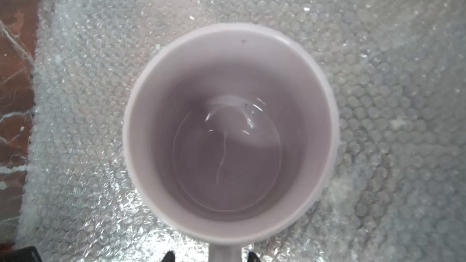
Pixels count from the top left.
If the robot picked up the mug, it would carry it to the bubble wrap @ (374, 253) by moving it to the right in the frame.
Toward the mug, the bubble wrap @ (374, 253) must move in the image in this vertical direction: up.
